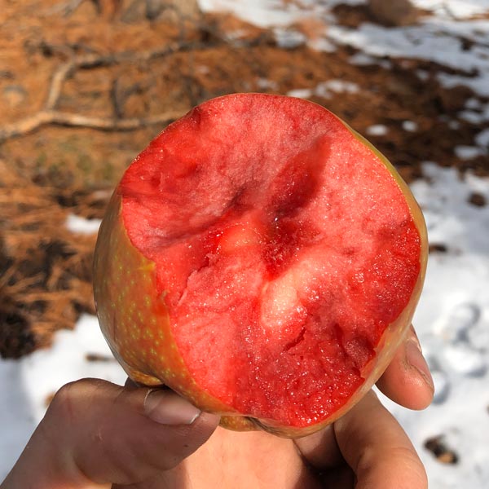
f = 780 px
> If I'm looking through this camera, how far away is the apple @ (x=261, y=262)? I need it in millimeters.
Roughly 165 millimeters.
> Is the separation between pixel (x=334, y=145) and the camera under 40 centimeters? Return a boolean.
true
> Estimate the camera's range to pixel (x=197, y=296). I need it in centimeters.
Roughly 16.1 centimeters from the viewpoint.
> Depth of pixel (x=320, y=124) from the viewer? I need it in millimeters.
I'd say 174 millimeters.
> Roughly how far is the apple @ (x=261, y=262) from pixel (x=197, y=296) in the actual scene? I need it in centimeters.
1.6 centimeters or so.
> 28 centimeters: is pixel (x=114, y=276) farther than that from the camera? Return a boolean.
false
